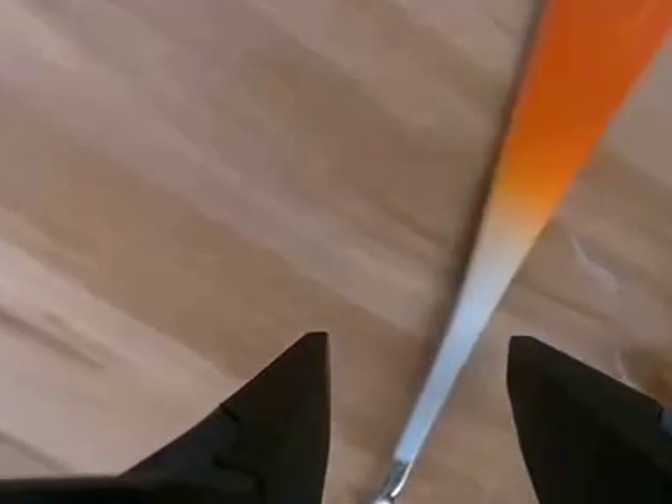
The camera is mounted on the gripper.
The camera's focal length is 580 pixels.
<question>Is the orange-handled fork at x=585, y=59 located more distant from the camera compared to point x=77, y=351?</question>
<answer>No</answer>
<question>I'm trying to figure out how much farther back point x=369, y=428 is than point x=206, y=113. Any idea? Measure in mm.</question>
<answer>26 mm</answer>
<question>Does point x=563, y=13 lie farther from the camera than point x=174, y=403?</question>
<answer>No</answer>
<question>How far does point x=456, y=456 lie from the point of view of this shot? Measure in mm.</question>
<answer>129 mm</answer>
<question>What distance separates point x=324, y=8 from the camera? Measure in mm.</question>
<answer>93 mm</answer>
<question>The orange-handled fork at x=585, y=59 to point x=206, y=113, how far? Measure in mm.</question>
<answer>64 mm</answer>
